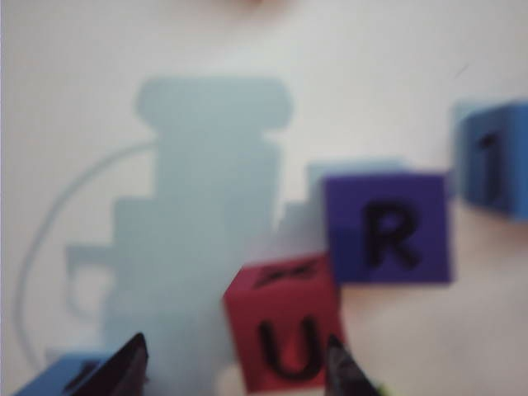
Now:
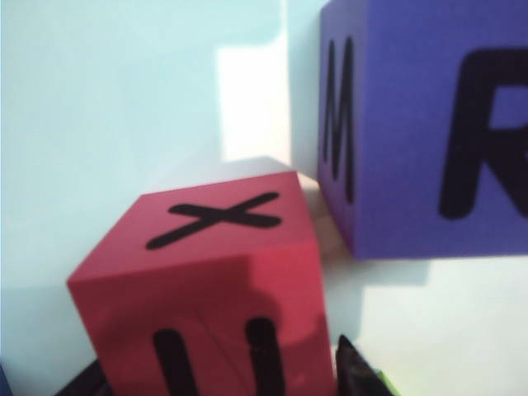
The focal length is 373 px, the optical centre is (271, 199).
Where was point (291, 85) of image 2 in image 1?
[311, 202]
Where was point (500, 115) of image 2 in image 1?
[387, 220]
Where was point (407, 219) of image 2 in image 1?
[354, 264]
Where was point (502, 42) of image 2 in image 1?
[382, 193]
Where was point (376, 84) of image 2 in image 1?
[334, 208]
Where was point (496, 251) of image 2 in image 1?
[398, 281]
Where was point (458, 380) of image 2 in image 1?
out of view
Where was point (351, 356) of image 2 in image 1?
on the gripper
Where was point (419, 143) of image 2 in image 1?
[355, 231]
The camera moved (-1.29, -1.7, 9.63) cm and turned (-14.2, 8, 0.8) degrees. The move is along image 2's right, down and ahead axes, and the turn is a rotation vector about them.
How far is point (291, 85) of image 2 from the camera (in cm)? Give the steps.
Same point in image 1: (311, 202)
Lens distortion: small
With the camera's turn undone = (311, 202) rotated by (14.2, -8, -0.8) degrees = (258, 108)
Disparity in x = 258 − 291 = -33 px
Pixels from centre = 258 − 271 = -13 px
Depth = (focal length × move right − pixels from centre × move ahead) / disparity = (373 × (-1.29) − (-13) × 9.63) / (-33) = (-481.17 − (-125.19)) / (-33) = -355.98 / (-33) = 10.8 cm
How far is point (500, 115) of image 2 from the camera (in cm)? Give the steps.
Same point in image 1: (387, 220)
Lens distortion: small
With the camera's turn undone = (387, 220) rotated by (14.2, -8, -0.8) degrees = (333, 126)
Disparity in x = 333 − 500 = -167 px
Pixels from centre = 333 − 271 = 62 px
Depth = (focal length × move right − pixels from centre × move ahead) / disparity = (373 × (-1.29) − 62 × 9.63) / (-167) = (-481.17 − 597.06) / (-167) = -1078.23 / (-167) = 6.5 cm
